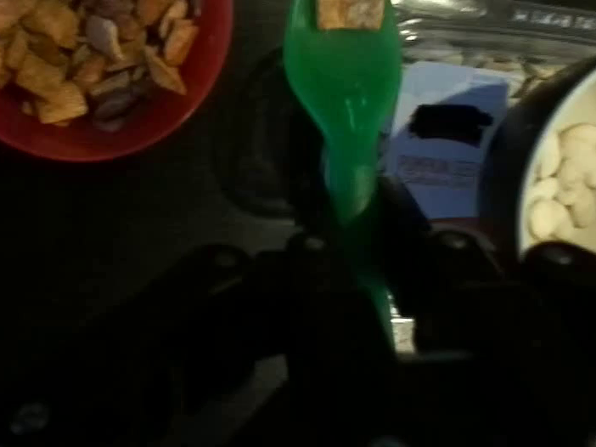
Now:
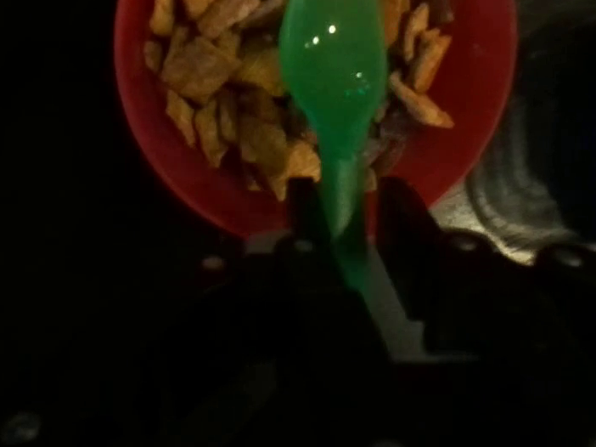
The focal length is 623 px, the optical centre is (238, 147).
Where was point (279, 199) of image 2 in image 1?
[42, 122]
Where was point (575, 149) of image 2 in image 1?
[304, 144]
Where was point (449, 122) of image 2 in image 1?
[183, 89]
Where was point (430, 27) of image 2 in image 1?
[185, 18]
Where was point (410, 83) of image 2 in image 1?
[162, 56]
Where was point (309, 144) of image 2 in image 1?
[78, 86]
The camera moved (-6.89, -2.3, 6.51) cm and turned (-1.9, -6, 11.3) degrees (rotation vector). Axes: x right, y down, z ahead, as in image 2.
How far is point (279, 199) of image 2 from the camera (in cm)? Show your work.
Match in image 1: (42, 122)
Lens distortion: small
Without the rotation = (42, 122) rotated by (1.9, 6, -11.3) degrees = (108, 134)
Shift in x = 108 − 279 = -171 px
Pixels from centre = 108 − 238 = -130 px
Depth = (focal length × move right − pixels from centre × move ahead) / shift = (623 × (-6.89) − (-130) × 6.51) / (-171) = (-4292.47 − (-846.3)) / (-171) = -3446.17 / (-171) = 20.2 cm
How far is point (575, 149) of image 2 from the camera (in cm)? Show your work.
Match in image 1: (304, 144)
Lens distortion: small
Without the rotation = (304, 144) rotated by (1.9, 6, -11.3) degrees = (367, 104)
Shift in x = 367 − 575 = -208 px
Pixels from centre = 367 − 238 = 129 px
Depth = (focal length × move right − pixels from centre × move ahead) / shift = (623 × (-6.89) − 129 × 6.51) / (-208) = (-4292.47 − 839.79) / (-208) = -5132.26 / (-208) = 24.7 cm
